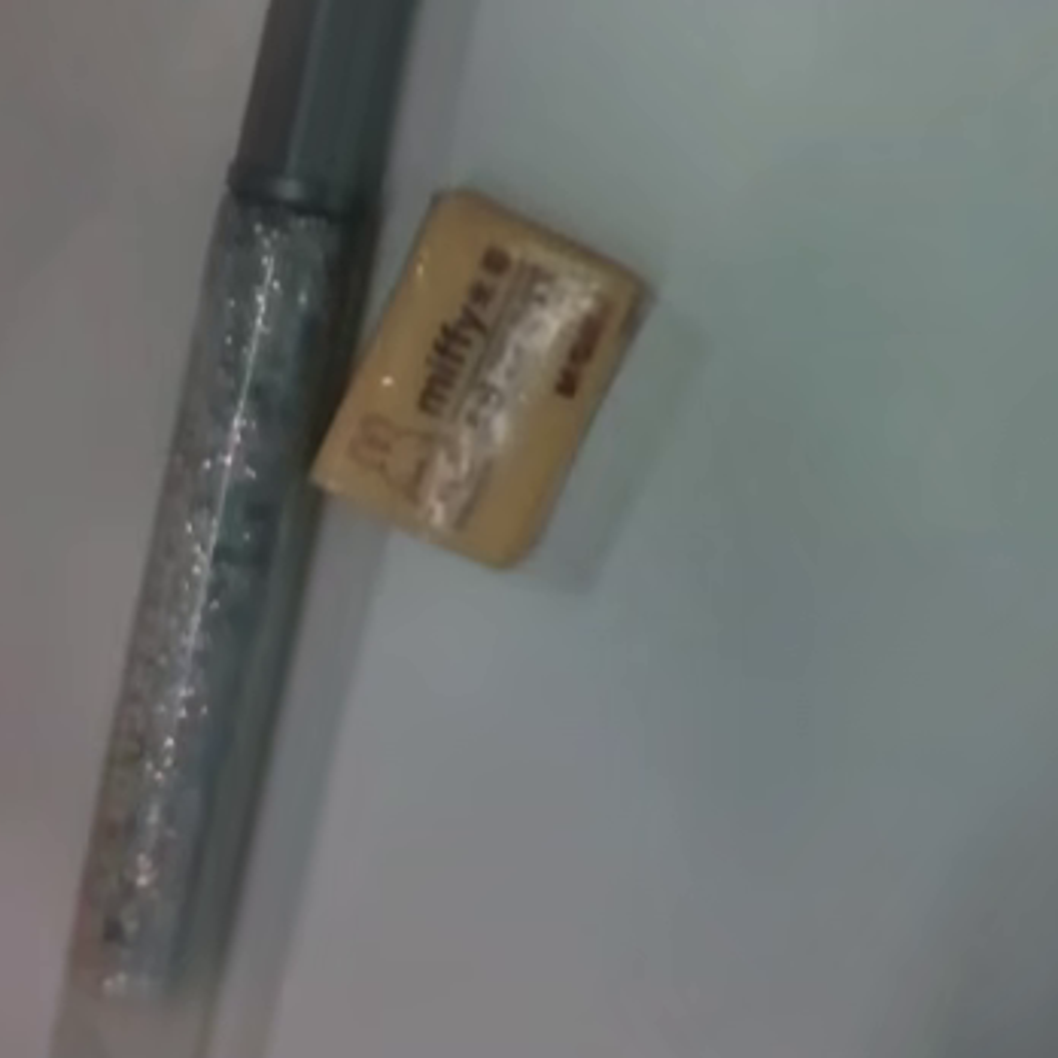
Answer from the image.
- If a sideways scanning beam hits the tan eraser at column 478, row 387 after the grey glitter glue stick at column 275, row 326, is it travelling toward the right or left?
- right
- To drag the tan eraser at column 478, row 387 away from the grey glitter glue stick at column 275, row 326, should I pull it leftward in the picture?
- no
